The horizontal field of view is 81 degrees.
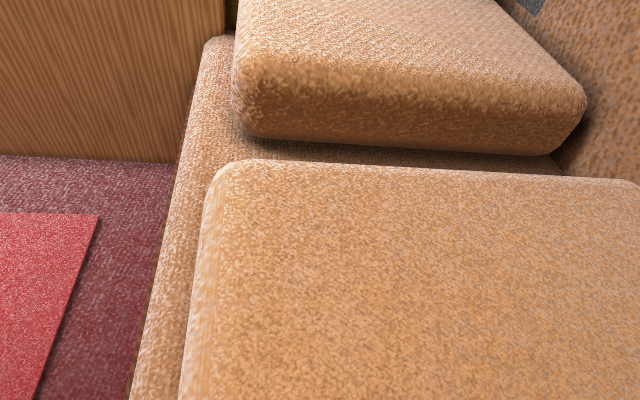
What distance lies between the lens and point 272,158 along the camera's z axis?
0.71 m

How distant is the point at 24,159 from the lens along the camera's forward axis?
122.4 cm

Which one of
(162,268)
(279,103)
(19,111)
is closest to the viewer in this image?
(162,268)

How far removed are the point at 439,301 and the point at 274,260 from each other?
0.561 feet

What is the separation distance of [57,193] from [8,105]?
28.1cm

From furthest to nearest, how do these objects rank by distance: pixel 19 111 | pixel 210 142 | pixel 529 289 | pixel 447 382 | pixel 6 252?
pixel 19 111 > pixel 6 252 > pixel 210 142 > pixel 529 289 > pixel 447 382

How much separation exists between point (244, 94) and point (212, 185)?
241mm

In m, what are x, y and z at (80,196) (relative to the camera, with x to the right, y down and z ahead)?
(-0.743, -0.011, 1.164)

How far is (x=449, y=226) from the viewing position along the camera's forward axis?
45.0 centimetres

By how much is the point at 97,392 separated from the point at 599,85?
1.25m

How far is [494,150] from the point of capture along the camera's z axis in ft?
2.60

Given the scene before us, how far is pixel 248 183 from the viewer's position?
1.454ft

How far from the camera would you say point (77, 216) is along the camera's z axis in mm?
1096

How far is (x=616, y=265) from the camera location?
453mm

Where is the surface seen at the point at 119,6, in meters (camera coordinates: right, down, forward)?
(-0.495, -0.478, 0.927)

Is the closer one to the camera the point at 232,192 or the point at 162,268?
the point at 232,192

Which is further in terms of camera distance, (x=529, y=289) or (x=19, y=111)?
(x=19, y=111)

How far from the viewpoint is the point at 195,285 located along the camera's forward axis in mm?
387

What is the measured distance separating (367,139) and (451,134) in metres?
0.17

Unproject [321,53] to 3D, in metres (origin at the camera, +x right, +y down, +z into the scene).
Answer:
(0.003, -0.253, 0.648)

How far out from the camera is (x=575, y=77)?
0.82 m

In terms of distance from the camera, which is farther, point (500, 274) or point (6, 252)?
point (6, 252)

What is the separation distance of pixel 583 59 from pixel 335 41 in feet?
1.80
